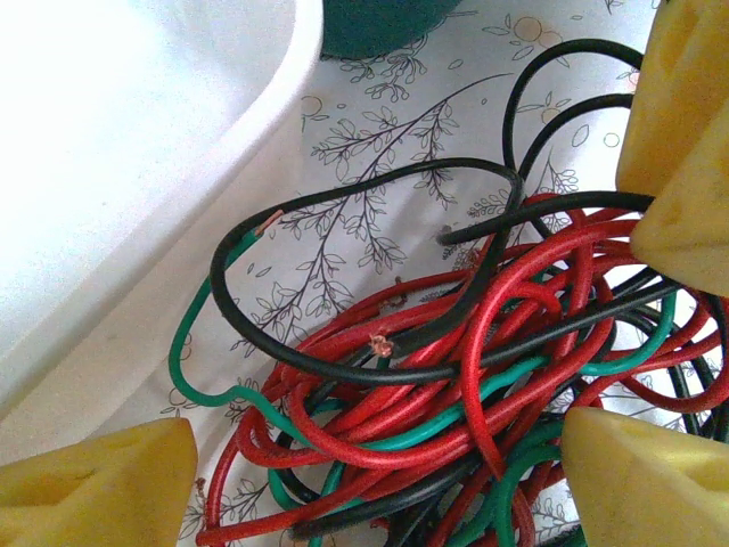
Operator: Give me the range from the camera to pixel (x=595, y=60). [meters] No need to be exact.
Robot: Depth: 0.17 meters.
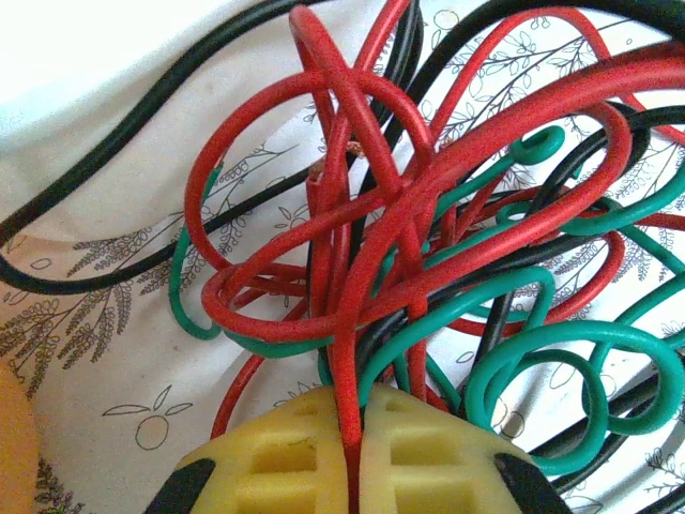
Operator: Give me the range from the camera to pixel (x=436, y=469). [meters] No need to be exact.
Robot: Depth: 0.06 meters.
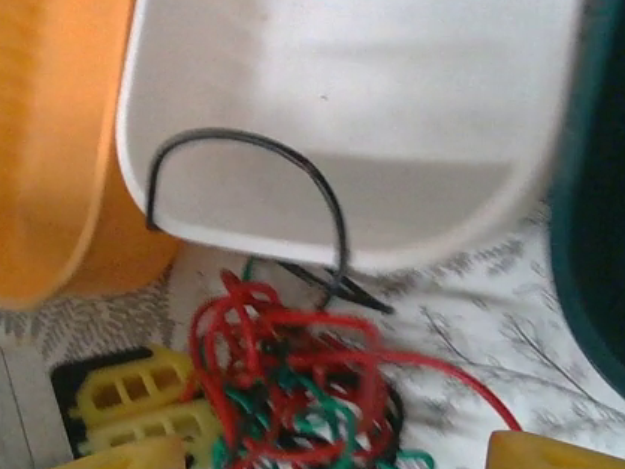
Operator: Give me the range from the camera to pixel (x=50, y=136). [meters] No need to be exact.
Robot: Depth: 0.35 meters.
